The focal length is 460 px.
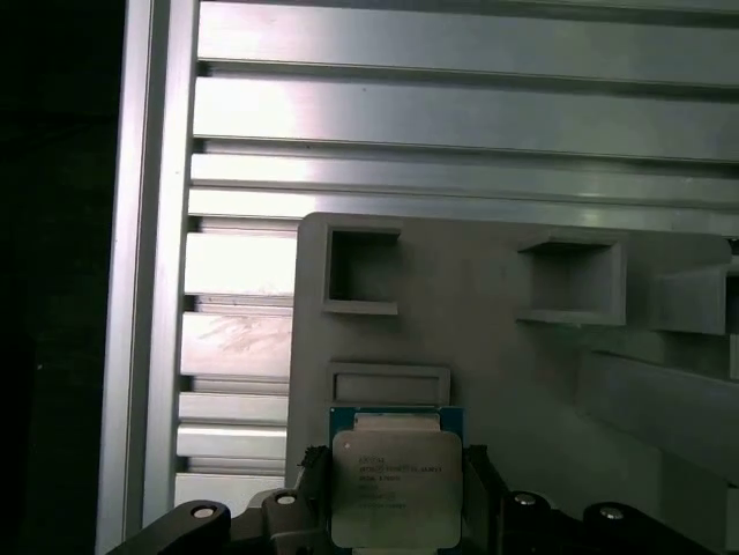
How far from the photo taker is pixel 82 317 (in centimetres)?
105.5

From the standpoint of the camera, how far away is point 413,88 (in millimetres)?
233

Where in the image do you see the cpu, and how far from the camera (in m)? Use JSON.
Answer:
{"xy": [396, 485], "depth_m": 0.150}

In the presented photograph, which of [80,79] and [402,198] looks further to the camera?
[80,79]

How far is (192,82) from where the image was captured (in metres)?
0.231

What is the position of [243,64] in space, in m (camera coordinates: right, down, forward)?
(-0.064, -0.112, 0.233)

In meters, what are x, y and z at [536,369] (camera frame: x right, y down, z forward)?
(0.082, 0.042, 0.223)

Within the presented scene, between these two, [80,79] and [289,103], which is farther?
[80,79]

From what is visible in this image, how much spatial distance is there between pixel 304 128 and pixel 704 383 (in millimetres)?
198

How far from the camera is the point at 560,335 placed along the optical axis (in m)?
0.224

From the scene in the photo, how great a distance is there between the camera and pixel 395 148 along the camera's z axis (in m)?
0.232

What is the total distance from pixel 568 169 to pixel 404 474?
0.174 metres

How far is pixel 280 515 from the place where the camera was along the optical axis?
103 mm

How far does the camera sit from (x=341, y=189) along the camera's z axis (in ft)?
0.760

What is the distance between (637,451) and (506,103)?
0.611 ft

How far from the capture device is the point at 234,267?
22.9 centimetres

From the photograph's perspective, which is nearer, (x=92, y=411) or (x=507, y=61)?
(x=507, y=61)

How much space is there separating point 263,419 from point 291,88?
0.167 m
